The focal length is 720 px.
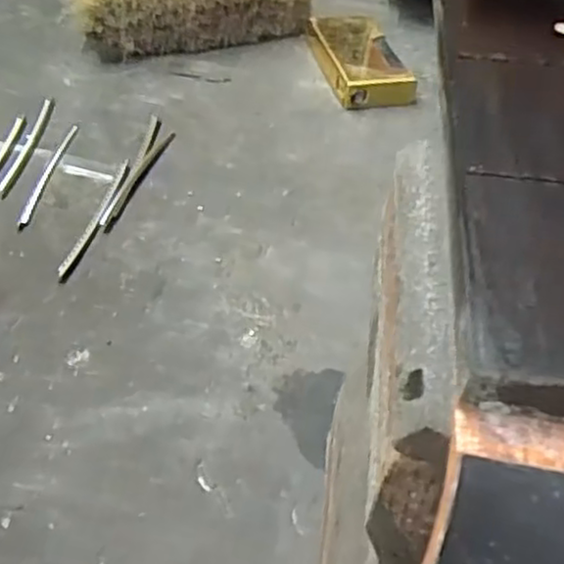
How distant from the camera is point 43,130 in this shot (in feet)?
0.997

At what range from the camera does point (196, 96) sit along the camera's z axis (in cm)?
33.4

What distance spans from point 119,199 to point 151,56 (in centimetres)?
11.6

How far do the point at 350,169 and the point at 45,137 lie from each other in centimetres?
13.0

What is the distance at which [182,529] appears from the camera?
182 millimetres

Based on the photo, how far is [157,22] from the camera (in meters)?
0.343

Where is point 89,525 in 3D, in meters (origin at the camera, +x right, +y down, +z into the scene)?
(-0.049, 0.063, 0.181)

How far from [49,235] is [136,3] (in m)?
0.135

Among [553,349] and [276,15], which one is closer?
[553,349]

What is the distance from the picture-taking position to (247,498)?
190 mm

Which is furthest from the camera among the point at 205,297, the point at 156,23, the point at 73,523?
the point at 156,23

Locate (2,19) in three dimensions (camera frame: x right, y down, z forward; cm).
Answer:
(-14.7, -13.9, 37.4)

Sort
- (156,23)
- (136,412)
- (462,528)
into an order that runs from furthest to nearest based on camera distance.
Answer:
(156,23), (136,412), (462,528)

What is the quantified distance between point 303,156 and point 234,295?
8.9 centimetres

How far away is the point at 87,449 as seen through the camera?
0.196 m

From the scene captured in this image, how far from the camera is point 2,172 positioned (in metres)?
0.281

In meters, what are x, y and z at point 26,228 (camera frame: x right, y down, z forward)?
(-0.094, -0.020, 0.260)

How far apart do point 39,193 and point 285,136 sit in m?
0.108

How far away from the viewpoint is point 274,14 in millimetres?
371

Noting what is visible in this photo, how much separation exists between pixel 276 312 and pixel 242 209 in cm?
5.6

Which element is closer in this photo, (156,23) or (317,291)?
(317,291)

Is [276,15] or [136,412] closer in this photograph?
[136,412]

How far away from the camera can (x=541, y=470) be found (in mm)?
75
